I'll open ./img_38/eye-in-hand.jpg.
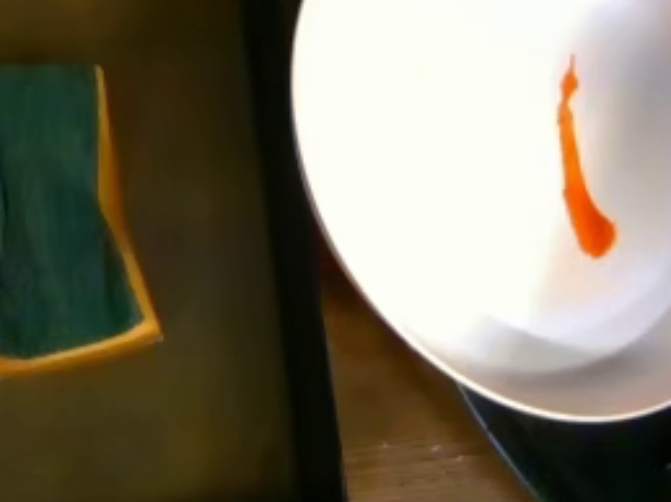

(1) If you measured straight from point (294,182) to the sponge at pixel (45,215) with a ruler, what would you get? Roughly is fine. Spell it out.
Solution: Three inches
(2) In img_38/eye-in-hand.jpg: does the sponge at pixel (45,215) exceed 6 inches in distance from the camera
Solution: Yes
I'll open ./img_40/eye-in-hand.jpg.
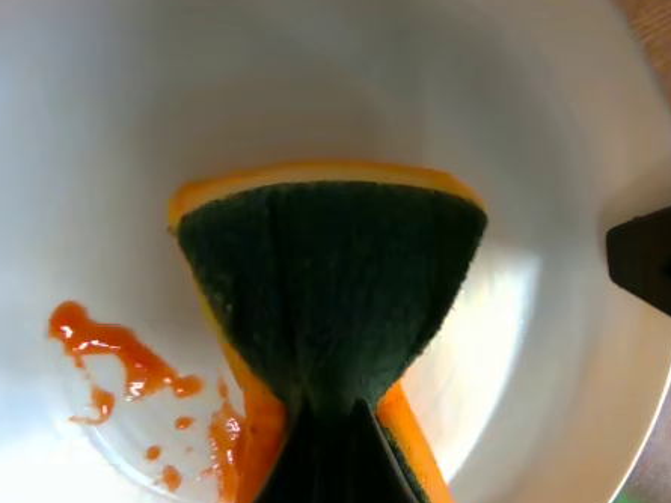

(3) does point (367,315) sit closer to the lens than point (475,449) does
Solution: Yes
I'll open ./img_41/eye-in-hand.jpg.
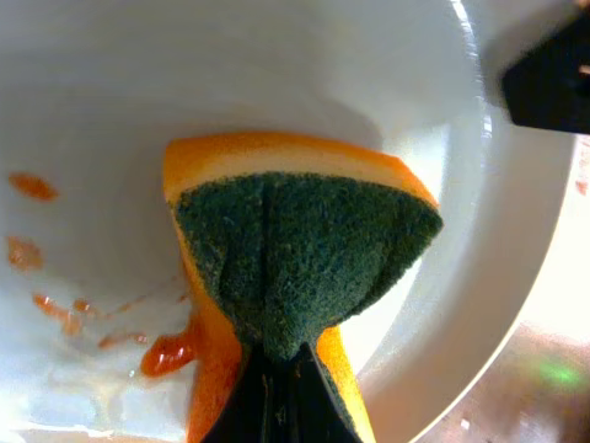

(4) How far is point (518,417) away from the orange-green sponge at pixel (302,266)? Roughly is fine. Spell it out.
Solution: Eight inches
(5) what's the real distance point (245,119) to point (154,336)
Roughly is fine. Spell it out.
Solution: Two inches
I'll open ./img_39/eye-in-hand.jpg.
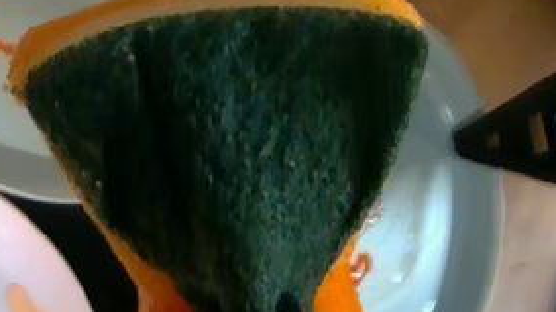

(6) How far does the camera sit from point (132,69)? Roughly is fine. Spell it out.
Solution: Three inches
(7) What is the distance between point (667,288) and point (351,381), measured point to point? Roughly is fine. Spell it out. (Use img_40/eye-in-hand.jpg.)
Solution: Three inches
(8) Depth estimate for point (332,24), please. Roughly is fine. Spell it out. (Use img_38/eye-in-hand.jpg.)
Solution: Ten inches
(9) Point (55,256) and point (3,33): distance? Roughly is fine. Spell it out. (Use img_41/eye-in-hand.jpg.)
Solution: Two inches
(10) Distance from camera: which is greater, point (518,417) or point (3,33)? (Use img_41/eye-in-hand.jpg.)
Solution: Point (518,417)
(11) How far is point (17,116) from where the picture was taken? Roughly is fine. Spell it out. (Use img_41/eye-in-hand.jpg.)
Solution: Three inches
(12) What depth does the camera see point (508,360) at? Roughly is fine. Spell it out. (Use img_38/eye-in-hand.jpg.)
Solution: Eleven inches
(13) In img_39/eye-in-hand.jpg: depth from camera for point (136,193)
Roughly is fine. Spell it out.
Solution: Three inches
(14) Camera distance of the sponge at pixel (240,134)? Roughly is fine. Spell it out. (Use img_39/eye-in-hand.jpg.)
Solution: Three inches
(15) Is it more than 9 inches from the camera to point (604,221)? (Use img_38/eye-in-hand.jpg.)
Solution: Yes
